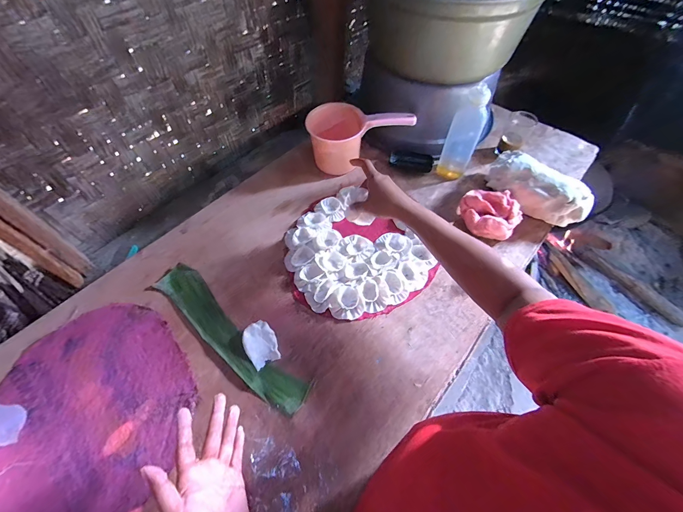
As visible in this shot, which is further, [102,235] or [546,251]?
[546,251]

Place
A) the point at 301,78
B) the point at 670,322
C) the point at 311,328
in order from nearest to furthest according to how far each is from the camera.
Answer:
the point at 311,328, the point at 301,78, the point at 670,322

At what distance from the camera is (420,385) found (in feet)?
1.688

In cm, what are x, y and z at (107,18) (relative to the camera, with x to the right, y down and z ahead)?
(-41.4, -42.0, 54.0)

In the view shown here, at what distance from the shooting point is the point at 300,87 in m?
0.978

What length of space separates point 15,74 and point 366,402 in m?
0.788

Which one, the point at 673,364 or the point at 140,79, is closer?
the point at 673,364

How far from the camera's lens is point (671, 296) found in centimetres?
154.5

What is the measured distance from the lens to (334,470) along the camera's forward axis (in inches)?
17.77

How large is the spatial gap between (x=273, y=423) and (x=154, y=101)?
71.1 centimetres

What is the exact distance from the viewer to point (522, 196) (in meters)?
0.660

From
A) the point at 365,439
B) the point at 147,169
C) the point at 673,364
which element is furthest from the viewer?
the point at 147,169

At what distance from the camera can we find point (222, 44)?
2.356 ft

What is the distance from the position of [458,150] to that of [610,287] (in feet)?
4.897

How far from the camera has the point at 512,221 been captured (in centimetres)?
62.6

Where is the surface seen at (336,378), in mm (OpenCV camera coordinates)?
(-8, 209, 522)

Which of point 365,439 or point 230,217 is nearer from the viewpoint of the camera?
point 365,439

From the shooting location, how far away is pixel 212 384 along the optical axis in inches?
20.22

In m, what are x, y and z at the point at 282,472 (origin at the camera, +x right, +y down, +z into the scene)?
(-0.086, 0.320, 0.450)

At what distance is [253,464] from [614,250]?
203.6 cm

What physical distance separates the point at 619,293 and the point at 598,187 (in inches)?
22.25

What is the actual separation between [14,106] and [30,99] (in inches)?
0.98

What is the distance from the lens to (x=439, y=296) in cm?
60.6
